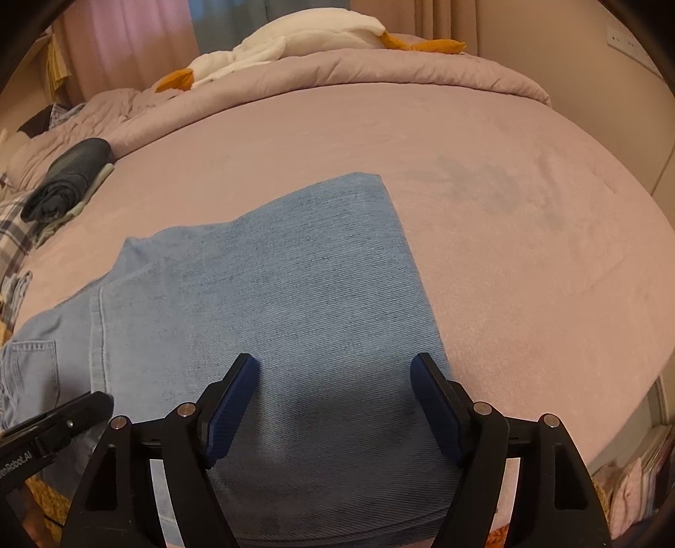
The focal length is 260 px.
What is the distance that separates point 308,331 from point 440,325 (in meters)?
0.07

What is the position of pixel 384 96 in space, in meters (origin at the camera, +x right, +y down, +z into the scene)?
(0.087, -0.344, 0.367)

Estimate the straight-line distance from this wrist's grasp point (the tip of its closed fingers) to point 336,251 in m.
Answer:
0.06

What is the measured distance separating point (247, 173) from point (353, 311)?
0.20 metres

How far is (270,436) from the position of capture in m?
0.10

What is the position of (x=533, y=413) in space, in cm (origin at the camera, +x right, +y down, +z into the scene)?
(9.9, 6.3, 9.2)

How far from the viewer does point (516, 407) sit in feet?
0.32

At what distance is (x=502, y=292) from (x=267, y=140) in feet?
1.02

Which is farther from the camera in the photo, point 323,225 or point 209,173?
point 209,173

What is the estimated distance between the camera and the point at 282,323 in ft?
0.42

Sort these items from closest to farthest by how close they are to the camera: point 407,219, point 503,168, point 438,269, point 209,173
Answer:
point 438,269 < point 407,219 < point 503,168 < point 209,173

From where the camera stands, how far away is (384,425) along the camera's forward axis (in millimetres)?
99

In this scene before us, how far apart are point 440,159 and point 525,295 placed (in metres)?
0.16

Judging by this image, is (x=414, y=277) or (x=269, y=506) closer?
(x=269, y=506)

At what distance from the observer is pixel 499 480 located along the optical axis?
40 millimetres

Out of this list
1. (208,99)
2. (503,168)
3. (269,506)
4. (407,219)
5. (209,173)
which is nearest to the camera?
(269,506)

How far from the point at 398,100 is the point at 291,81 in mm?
250

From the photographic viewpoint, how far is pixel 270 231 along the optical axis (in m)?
0.15

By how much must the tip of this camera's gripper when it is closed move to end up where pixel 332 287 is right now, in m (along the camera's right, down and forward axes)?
(-0.003, -0.037, 0.001)

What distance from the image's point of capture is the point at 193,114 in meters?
0.42

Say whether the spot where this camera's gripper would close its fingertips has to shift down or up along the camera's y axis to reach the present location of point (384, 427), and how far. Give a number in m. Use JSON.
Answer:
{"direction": "down", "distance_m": 0.023}

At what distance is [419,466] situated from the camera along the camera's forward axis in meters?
0.09

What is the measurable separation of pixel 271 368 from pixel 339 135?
0.27 meters

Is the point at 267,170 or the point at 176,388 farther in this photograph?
the point at 267,170

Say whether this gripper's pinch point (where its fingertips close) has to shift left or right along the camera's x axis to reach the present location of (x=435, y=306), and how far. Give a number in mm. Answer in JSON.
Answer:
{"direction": "right", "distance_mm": 53}

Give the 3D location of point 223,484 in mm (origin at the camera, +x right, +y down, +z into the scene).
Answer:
(-52, 90, 87)

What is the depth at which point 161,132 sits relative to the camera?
1.401 feet
